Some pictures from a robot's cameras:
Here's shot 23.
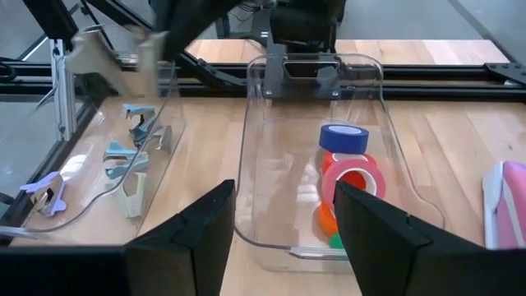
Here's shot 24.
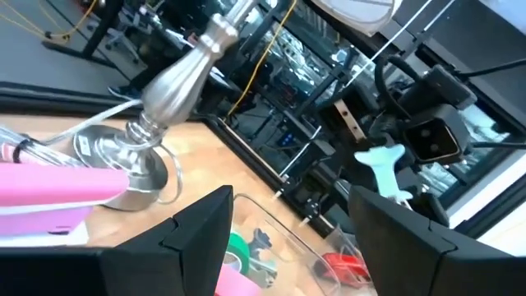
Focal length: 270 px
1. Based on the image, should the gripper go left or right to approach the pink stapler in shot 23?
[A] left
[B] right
B
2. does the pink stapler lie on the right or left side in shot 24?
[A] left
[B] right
A
